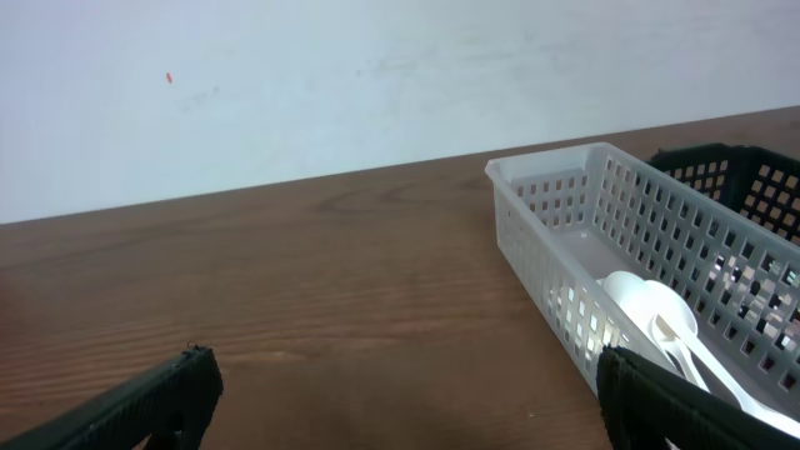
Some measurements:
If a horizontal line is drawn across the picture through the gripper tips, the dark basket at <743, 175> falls above it.
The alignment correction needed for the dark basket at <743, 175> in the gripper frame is 12.3 inches to the right and 1.9 inches down.
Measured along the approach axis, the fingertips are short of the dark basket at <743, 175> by 11.1 inches.
